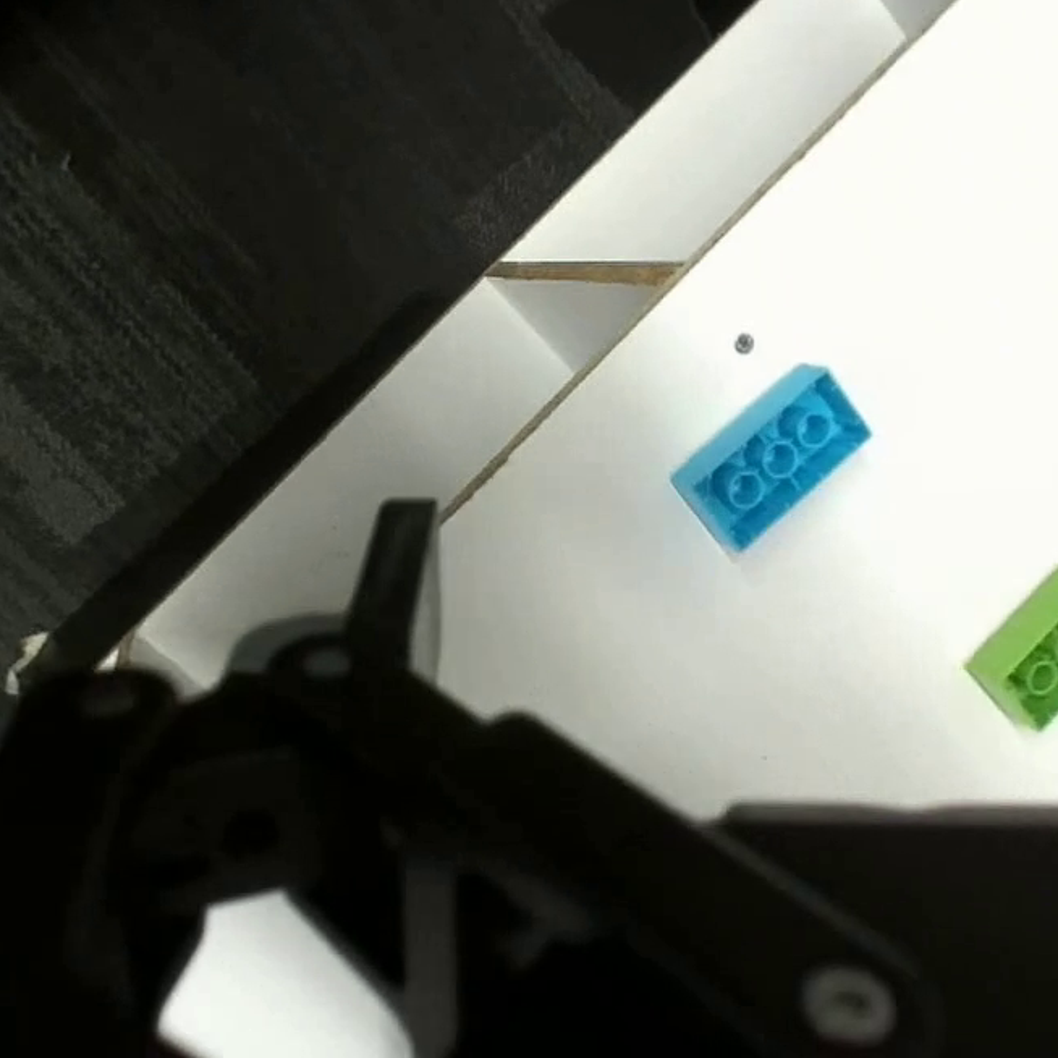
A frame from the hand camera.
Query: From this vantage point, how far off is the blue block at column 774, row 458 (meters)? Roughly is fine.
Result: Approximately 0.42 m.
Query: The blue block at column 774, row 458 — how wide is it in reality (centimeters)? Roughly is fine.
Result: Approximately 4 cm.
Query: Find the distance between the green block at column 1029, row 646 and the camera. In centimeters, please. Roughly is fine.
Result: Approximately 46 cm.
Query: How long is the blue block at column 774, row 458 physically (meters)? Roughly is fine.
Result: Approximately 0.07 m.
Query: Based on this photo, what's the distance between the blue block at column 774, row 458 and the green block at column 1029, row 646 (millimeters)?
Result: Approximately 135 mm.
